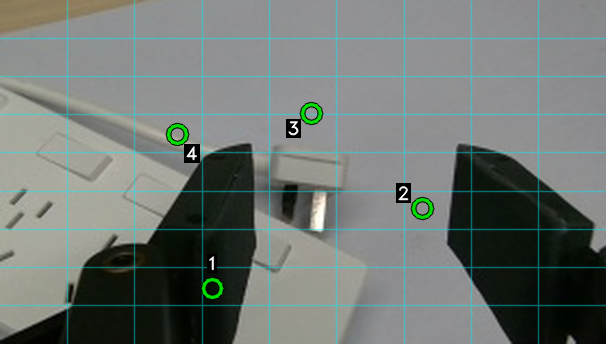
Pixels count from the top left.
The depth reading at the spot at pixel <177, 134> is 25 cm.
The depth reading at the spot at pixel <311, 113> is 27 cm.
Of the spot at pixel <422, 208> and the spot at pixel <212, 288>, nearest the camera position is the spot at pixel <212, 288>.
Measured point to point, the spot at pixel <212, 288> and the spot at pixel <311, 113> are 20 cm apart.
